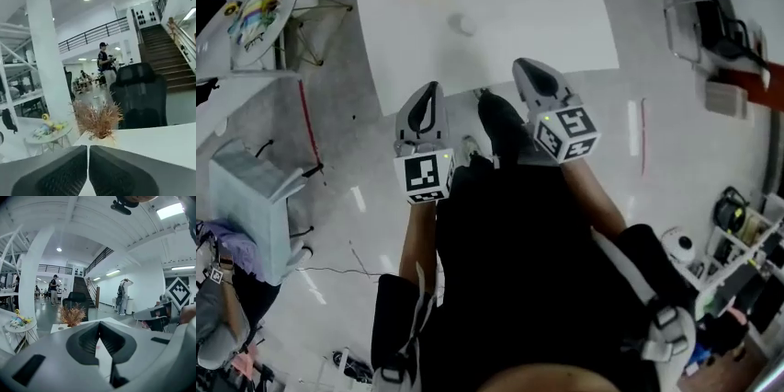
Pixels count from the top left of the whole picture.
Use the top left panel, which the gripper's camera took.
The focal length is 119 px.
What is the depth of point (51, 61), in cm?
136.4
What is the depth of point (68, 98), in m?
1.512
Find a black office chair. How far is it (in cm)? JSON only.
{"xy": [139, 91], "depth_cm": 99.5}
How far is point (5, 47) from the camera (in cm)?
109.1
